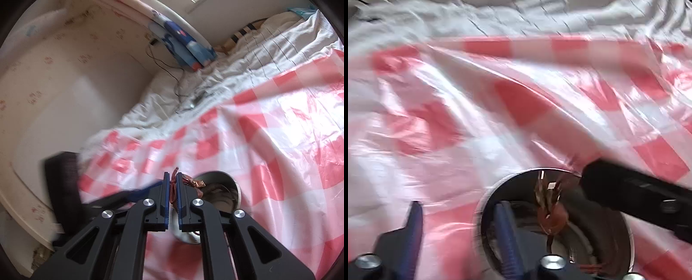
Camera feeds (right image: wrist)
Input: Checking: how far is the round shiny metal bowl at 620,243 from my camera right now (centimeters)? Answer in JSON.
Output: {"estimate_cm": 15.7}
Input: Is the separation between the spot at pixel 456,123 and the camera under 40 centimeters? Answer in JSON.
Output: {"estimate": true}
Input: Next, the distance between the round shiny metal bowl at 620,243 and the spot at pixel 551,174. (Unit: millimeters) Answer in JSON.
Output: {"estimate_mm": 67}
